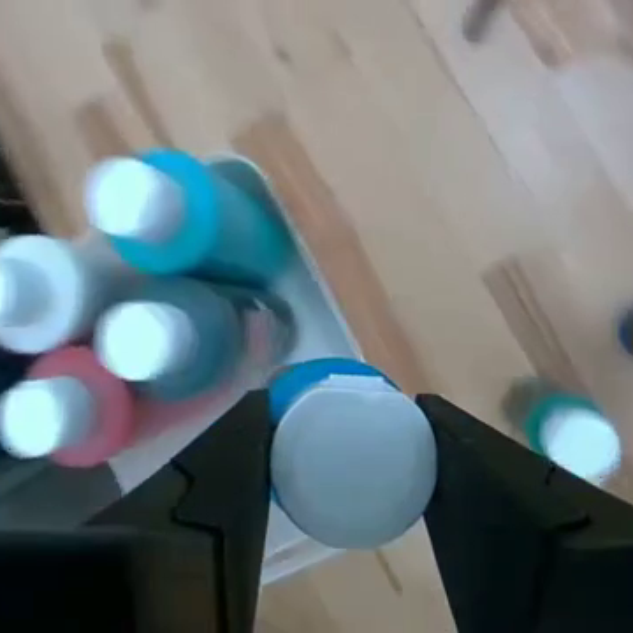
Robot, is the seventh located at (354, 461) under 1 centimetre from your finger tips?
No.

